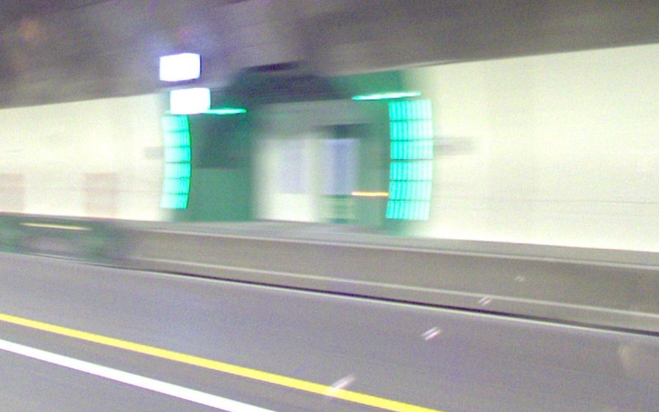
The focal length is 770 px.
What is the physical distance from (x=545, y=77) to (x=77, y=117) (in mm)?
12044

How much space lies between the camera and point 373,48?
543 inches

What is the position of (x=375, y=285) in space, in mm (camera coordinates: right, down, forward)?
(464, 800, 8167)

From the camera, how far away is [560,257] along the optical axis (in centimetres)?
1241

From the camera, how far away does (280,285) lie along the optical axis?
29.0 feet

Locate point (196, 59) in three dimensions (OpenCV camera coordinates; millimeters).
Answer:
(-2843, -3045, 16114)

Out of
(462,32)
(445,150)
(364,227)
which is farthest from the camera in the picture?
(364,227)

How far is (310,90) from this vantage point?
15922mm

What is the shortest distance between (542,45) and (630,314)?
21.0 ft

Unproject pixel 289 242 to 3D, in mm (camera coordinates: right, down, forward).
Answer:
(-871, 755, 16495)

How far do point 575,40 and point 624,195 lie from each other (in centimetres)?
238

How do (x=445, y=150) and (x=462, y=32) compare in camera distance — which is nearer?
(x=462, y=32)

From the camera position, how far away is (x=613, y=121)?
1206 cm

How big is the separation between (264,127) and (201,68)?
218 centimetres

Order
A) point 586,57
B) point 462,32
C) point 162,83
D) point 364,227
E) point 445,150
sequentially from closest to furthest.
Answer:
point 586,57
point 462,32
point 445,150
point 364,227
point 162,83

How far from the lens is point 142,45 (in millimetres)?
16700

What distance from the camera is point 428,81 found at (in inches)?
532

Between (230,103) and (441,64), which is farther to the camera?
(230,103)

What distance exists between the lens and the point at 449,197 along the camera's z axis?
1368 centimetres

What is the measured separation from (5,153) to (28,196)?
5.30 ft

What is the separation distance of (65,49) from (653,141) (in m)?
13.1

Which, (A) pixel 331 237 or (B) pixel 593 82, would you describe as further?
(A) pixel 331 237

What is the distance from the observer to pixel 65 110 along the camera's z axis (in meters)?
19.5
